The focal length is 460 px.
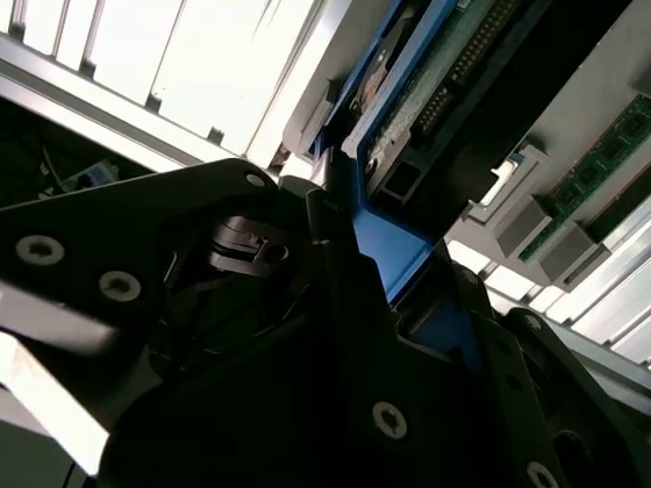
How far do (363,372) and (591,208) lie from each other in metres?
0.260

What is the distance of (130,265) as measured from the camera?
0.241ft

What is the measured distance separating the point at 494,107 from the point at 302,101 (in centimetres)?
16.7

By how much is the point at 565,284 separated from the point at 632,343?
0.377 ft

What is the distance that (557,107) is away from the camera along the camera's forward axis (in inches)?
9.67

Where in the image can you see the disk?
(459,48)

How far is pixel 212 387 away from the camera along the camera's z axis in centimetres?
6.7

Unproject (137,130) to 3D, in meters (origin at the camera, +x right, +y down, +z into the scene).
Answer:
(-0.113, -0.068, 0.275)

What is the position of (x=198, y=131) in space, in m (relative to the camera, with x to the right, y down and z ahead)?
(-0.076, -0.067, 0.272)

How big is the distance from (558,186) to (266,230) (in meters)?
0.223

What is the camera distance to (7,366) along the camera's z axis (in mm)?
70

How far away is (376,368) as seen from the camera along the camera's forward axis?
0.074m

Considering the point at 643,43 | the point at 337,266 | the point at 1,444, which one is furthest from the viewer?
the point at 1,444

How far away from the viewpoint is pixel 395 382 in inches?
2.88

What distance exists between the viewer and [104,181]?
1.190 m

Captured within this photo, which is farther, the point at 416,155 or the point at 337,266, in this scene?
the point at 416,155

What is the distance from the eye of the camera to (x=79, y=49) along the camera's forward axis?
24.9 cm
